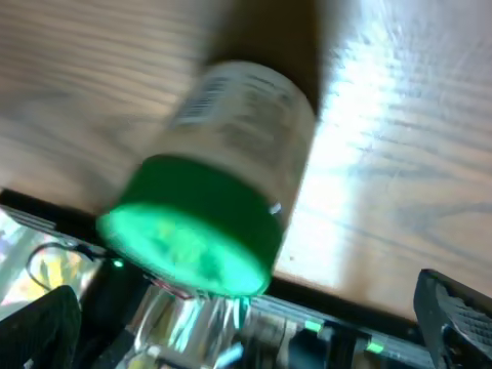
to reach the green lid do the jaws go right? Answer yes or no.
No.

What horizontal-and-vertical displacement aligns the gripper with the label? In m, please. A rough figure will do.
Right: 0.00 meters, up: 0.04 meters.

Would the label remain out ahead of the end effector after it moves 0.078 meters forward? Answer yes or no.
No.

